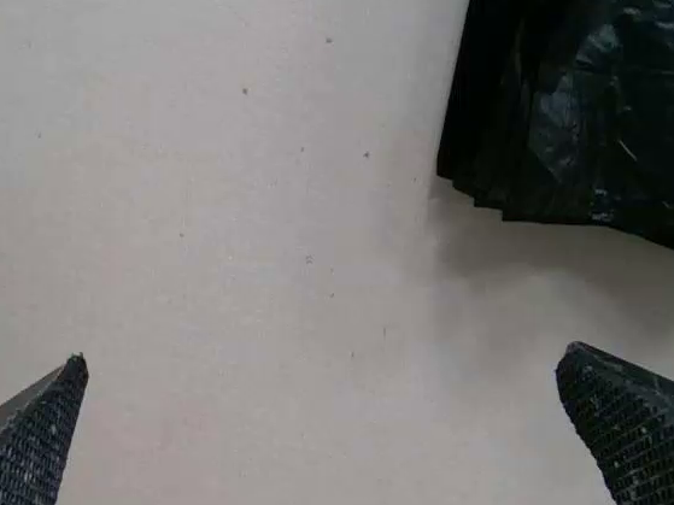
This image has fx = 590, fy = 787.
If I drew a straight line from the spot at pixel x=418, y=493 to the spot at pixel x=622, y=11, how long would it be?
A: 347 mm B: 165 mm C: 78 mm
-> A: 347 mm
In this picture, how far from the camera is the spot at pixel x=418, y=493?
A: 381 mm B: 565 mm
-> B: 565 mm
I want to know how far the spot at pixel x=376, y=168 is from the spot at pixel x=326, y=306.
A: 100 mm B: 155 mm
-> A: 100 mm
Does the spot at pixel x=622, y=11 or the spot at pixel x=329, y=453 sit farther from the camera?
A: the spot at pixel x=622, y=11 B: the spot at pixel x=329, y=453
-> B: the spot at pixel x=329, y=453
For this image, determine the depth of the spot at pixel x=209, y=438.
A: 1137 mm B: 525 mm C: 357 mm D: 773 mm
-> B: 525 mm
depth from camera for the spot at pixel x=414, y=24
A: 746 mm B: 492 mm
-> B: 492 mm
